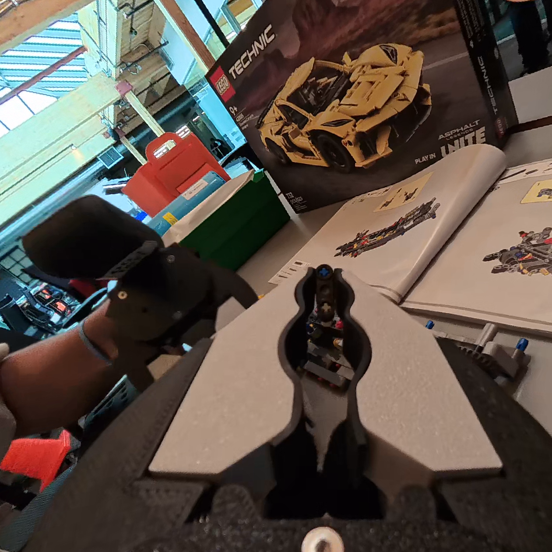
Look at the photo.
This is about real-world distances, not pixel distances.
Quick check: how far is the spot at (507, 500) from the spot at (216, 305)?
The spot at (507, 500) and the spot at (216, 305) are 21.9 centimetres apart.
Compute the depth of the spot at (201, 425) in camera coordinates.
The camera depth at the spot at (201, 425) is 7.2 centimetres.
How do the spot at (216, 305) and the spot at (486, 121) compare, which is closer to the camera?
The nearer to the camera, of the spot at (216, 305) and the spot at (486, 121), is the spot at (216, 305).
